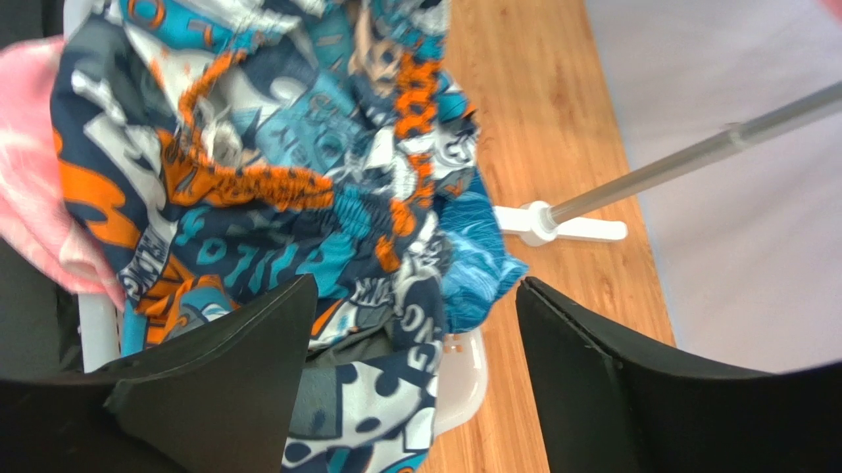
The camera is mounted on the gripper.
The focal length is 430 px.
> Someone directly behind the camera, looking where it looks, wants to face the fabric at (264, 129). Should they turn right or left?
left
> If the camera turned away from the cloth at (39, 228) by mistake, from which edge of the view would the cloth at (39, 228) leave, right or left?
left
